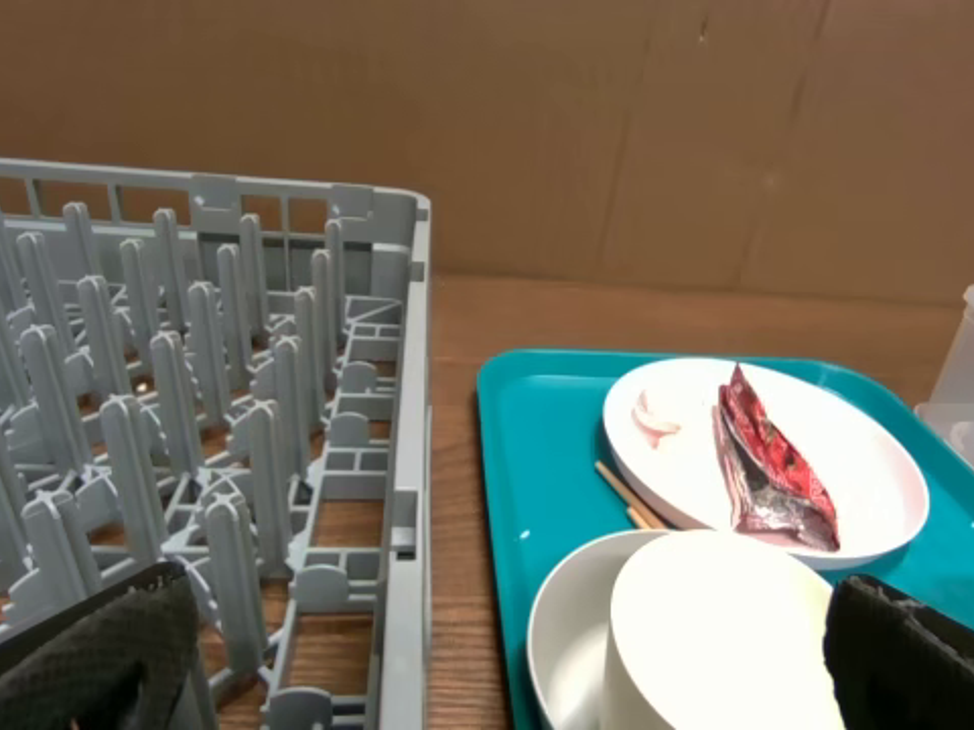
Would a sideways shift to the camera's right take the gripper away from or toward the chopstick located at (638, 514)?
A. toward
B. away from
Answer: A.
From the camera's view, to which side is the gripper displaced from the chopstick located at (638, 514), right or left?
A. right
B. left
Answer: B.
